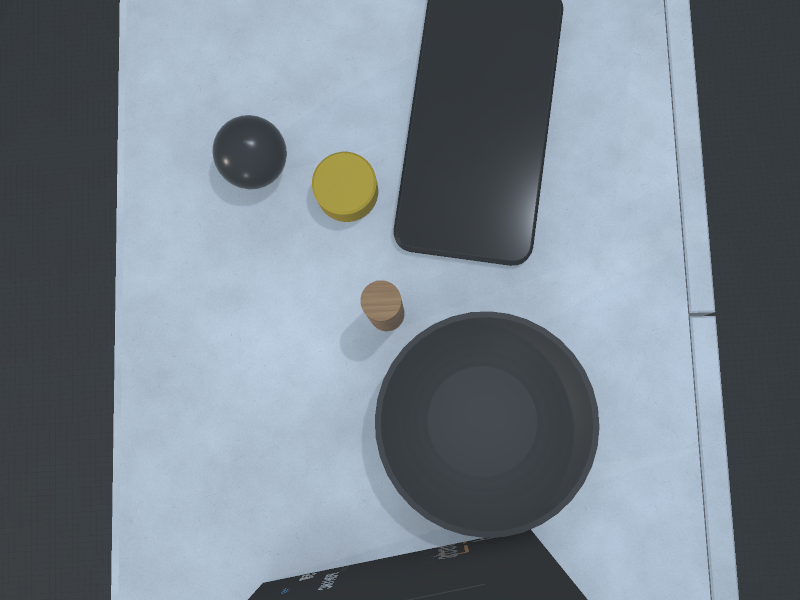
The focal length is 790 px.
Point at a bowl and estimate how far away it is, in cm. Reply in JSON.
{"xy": [487, 424], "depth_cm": 42.5}
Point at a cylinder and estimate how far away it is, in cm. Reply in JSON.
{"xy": [383, 305], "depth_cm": 38.1}
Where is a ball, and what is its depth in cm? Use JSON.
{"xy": [249, 152], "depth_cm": 41.2}
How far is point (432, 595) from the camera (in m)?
0.319
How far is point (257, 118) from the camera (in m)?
0.422
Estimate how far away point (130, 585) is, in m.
0.424
